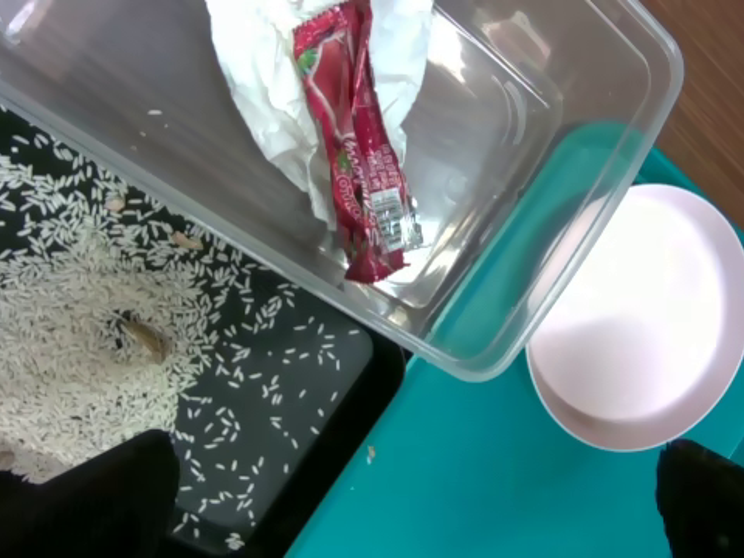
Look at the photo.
> is the black tray seen at (x=334, y=365) left of the jaws
True or false?
True.
> How far away from the fingertips is the tub seen at (x=605, y=172)?
188 mm.
> Along the line the hand is pointing, how far ahead of the fingertips does the black tray seen at (x=334, y=365) lie?
183 mm.
